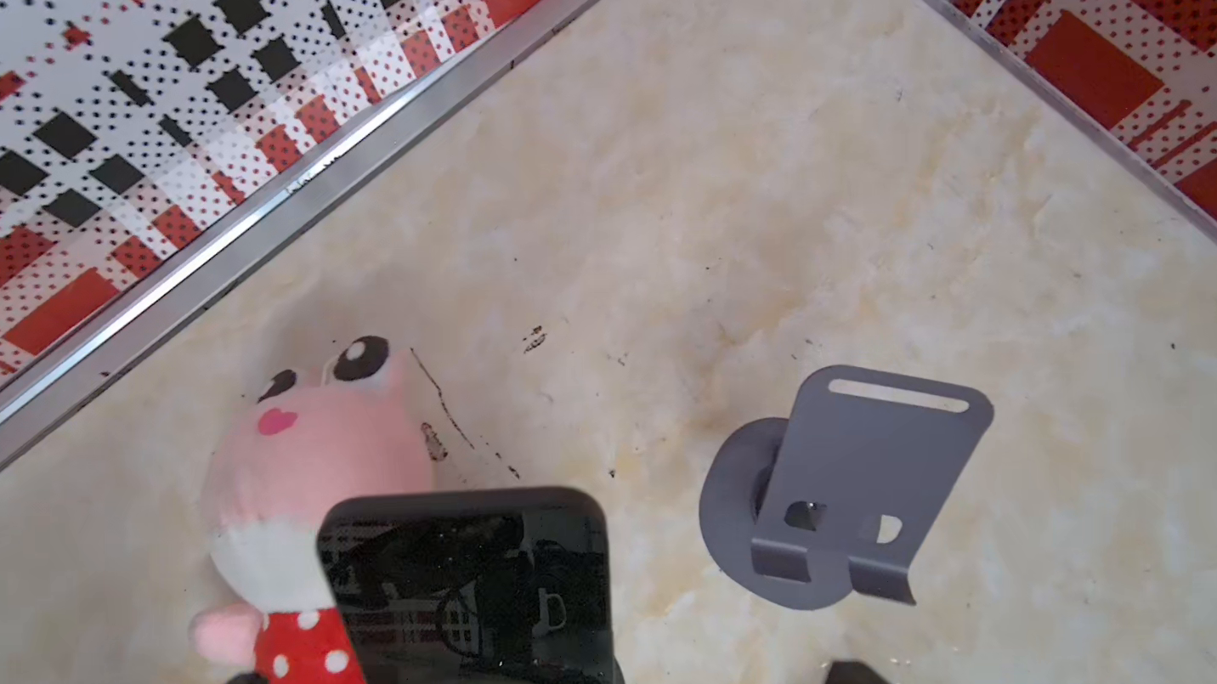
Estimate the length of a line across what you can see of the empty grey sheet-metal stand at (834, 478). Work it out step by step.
True size ≈ 10.0 cm
Opposite edges: (731, 435), (934, 521)
Apparent size = √((934 − 731)² + (521 − 435)²) = 220 px
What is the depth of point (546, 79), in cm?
35.0
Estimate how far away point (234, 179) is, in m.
0.364
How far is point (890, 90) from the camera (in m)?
0.327
